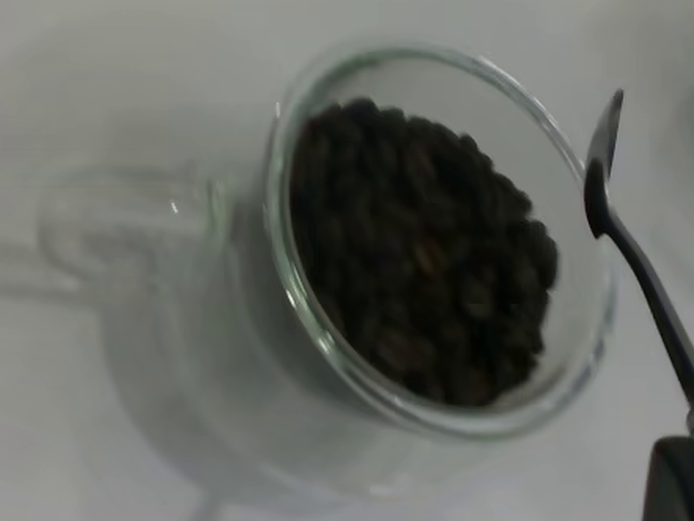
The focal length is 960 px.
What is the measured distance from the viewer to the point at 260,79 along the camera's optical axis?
0.297 m

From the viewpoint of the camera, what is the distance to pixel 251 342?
0.266 meters

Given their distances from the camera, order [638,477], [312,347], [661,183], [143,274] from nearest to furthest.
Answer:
[312,347], [143,274], [638,477], [661,183]

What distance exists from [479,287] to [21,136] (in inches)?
5.00

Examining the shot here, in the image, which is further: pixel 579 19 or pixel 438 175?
pixel 579 19

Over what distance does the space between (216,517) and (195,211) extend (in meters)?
0.084

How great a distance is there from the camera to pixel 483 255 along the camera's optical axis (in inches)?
8.51

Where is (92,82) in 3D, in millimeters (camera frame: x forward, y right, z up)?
(270, -70, 49)

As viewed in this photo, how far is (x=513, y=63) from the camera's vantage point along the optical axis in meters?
0.352

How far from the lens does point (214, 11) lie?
0.974 ft

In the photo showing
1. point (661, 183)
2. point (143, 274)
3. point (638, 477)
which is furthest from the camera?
point (661, 183)

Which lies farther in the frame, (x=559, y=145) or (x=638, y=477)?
(x=638, y=477)

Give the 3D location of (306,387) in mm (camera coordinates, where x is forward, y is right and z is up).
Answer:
(271, -12, -36)

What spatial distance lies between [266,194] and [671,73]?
259mm

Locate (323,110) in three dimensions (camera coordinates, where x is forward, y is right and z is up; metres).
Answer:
(0.208, -0.005, 0.032)

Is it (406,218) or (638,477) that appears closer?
(406,218)

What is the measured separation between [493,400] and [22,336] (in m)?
0.117

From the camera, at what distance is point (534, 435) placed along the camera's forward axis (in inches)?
11.97

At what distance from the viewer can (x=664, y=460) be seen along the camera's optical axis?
11.9cm

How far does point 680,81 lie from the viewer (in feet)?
1.295

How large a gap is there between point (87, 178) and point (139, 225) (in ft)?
0.059

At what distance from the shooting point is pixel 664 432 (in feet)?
1.085

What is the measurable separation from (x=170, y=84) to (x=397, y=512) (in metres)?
0.139
